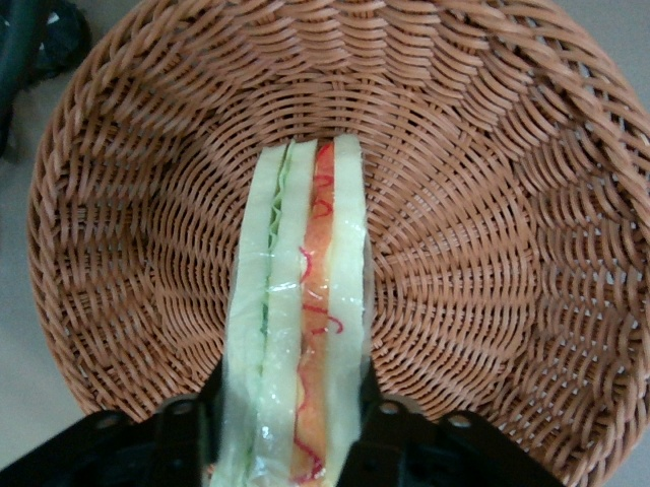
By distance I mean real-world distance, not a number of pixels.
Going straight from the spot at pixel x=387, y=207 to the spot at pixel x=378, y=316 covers 6 centimeters.
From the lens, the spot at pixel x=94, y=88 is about 16 centimeters away.
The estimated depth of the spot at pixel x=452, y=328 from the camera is 21 centimeters.
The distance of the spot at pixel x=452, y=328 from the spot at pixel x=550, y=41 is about 13 centimeters.
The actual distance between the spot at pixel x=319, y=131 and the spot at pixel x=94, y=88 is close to 10 centimeters.
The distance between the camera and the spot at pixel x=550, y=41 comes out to 13 centimeters.
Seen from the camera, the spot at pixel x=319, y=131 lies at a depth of 20 centimeters.
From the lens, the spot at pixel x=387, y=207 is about 20 centimeters away.
